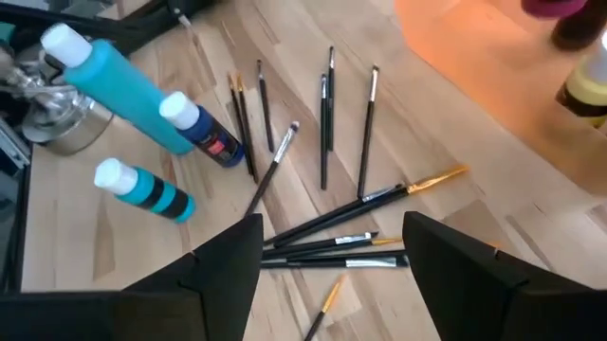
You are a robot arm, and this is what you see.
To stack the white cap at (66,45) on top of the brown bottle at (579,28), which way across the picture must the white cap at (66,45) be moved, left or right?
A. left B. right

B. right

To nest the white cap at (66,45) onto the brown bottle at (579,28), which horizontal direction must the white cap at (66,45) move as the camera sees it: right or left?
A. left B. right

B. right

